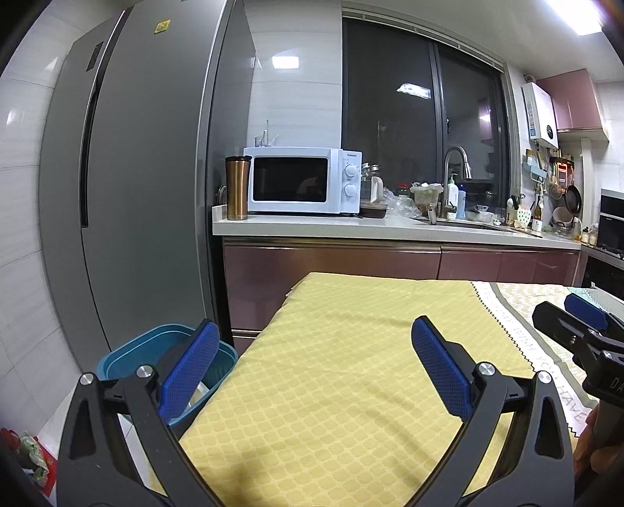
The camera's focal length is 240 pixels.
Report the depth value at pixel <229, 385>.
about 195 mm
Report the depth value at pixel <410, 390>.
about 194 mm
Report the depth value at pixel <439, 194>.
about 1175 mm
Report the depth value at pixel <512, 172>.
about 1343 mm
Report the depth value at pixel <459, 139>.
about 1329 mm
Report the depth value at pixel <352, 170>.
about 868 mm
